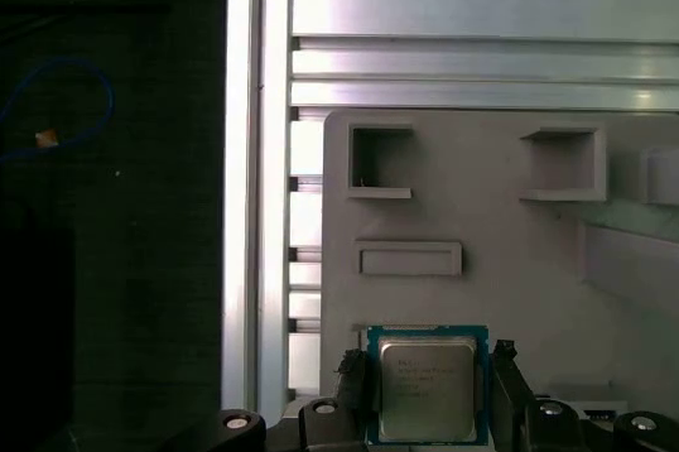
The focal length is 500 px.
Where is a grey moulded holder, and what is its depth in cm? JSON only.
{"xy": [568, 149], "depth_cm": 26.9}
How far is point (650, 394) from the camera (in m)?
0.277
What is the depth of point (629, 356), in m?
0.277
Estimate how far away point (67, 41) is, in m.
1.143
